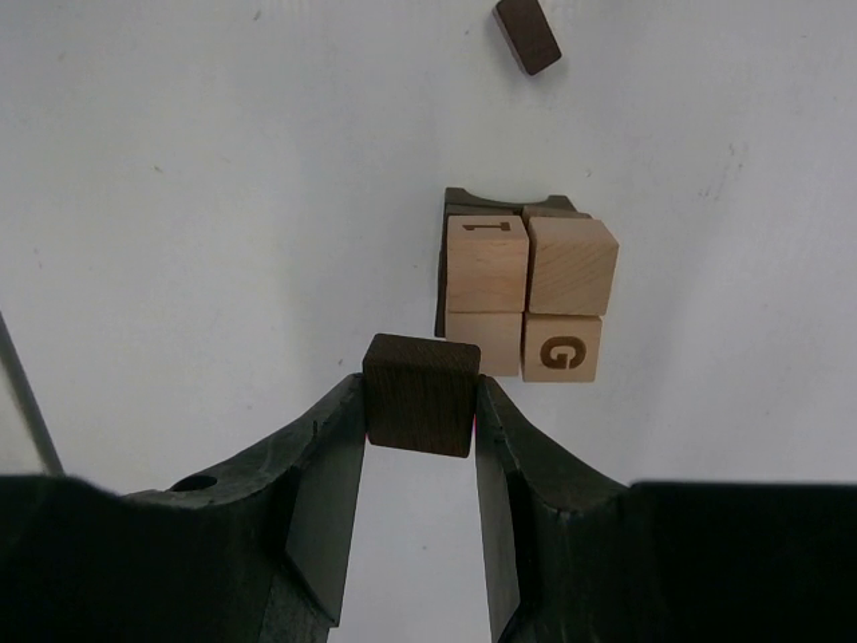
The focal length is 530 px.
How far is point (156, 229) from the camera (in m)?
0.27
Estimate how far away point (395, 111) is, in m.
0.24
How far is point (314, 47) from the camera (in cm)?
22.9
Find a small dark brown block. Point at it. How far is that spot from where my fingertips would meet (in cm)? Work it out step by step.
Where the fingertips would meet: at (420, 384), depth ≈ 14.9 cm
Small dark brown block: at (525, 32), depth ≈ 19.8 cm
Ahead = object depth − fingertip depth = 19.8 − 14.9 = 4.9 cm
Right of the fingertips ≈ 3.8 cm
Down from the fingertips ≈ -12.7 cm
Total distance = √(ahead² + right² + down²) = √(4.9² + 3.8² + (-12.7)²) = 14.1 cm
